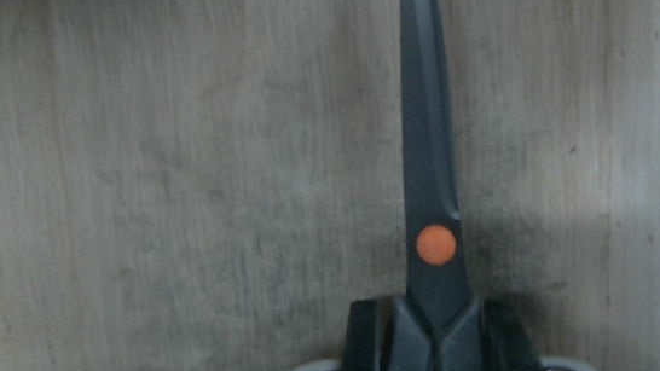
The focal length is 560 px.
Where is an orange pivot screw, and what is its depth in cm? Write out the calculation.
Location: (435, 244)
Endpoints: (436, 224), (436, 265)
Size in pixels = 265 - 224 = 41 px
True size ~ 1.1 cm
Distance from the camera = focal length * true size / size in pixels = 560 * 1.1 / 41 = 15.0 cm
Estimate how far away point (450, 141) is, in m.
0.142
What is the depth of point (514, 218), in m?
0.167
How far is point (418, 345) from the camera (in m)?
0.144
